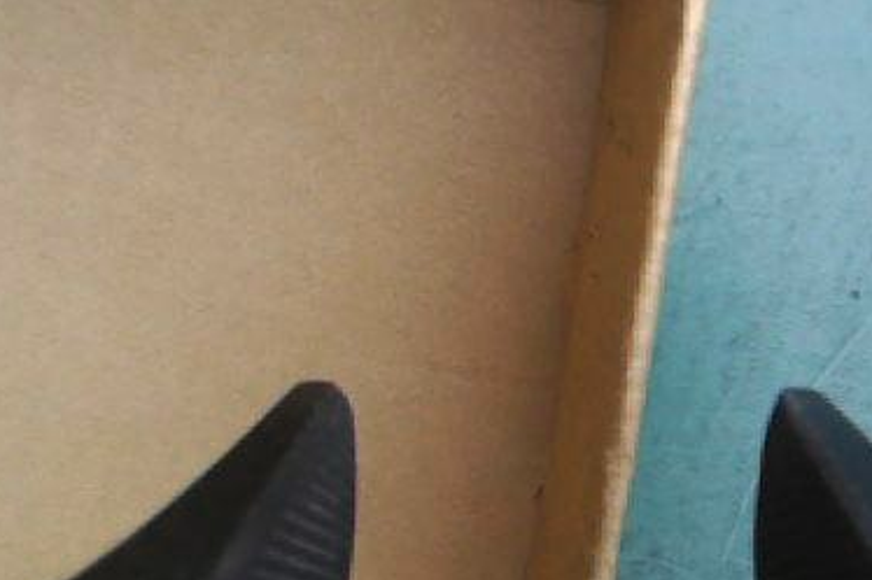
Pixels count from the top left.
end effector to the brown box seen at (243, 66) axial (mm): 149
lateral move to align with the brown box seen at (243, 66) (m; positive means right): -0.070
